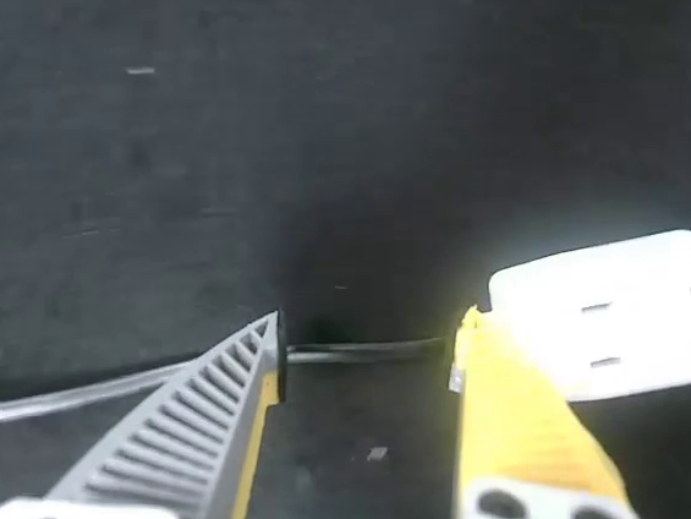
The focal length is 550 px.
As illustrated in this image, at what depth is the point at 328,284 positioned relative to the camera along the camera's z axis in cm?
13.7

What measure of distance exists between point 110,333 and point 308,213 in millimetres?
56

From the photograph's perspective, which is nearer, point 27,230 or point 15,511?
point 15,511

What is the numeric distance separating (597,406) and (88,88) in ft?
0.479

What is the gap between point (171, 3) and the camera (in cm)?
12.5

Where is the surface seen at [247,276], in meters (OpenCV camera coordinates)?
(-0.024, 0.004, 0.135)

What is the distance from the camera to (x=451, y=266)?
13.8cm

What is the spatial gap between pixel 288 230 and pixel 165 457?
0.064 m

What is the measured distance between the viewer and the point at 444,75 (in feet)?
0.434

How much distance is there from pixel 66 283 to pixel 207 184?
0.041 m

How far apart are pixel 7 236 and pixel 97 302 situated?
25 mm

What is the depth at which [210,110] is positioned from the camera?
5.10 inches

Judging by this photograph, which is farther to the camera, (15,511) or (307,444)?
(307,444)

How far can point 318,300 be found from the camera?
13.7 cm

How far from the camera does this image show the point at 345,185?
0.440 feet

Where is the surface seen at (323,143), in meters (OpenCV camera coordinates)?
(-0.005, -0.028, 0.132)

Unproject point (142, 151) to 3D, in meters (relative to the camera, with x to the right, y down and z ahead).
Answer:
(-0.047, -0.025, 0.130)

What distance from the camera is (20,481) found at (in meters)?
0.138

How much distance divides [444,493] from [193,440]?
83mm

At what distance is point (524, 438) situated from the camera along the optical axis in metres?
0.085
